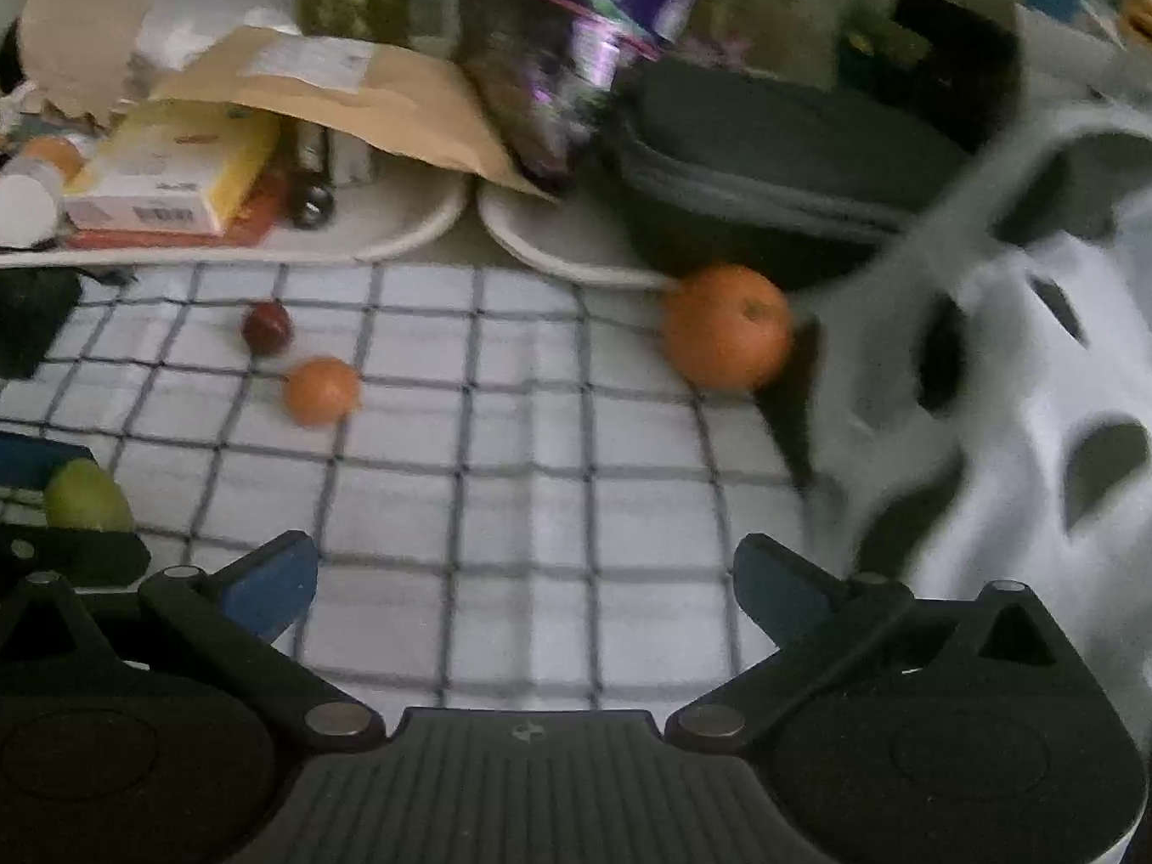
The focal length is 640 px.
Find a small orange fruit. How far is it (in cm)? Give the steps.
Position in the image: (726, 319)
Edge pixels: (726, 265), (726, 390)
Apparent size = 390 − 265 = 125 px
True size ≈ 4.8 cm
Depth = focal length × true size ÷ apparent size = 640 × 4.8 ÷ 125 = 24.6 cm
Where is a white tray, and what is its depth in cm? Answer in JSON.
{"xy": [415, 200], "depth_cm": 31.2}
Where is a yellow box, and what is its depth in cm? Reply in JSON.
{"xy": [178, 166], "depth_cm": 28.4}
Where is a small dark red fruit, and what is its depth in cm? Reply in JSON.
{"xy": [268, 327], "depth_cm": 24.1}
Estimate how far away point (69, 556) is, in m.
0.13
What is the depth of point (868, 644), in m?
0.07
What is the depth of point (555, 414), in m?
0.24
